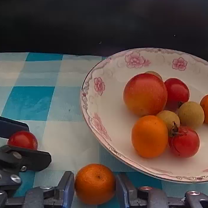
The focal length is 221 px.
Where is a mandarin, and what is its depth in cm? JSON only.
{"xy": [95, 183], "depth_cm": 13.5}
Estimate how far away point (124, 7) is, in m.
0.254
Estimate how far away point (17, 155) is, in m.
0.151
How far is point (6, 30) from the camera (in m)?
0.312
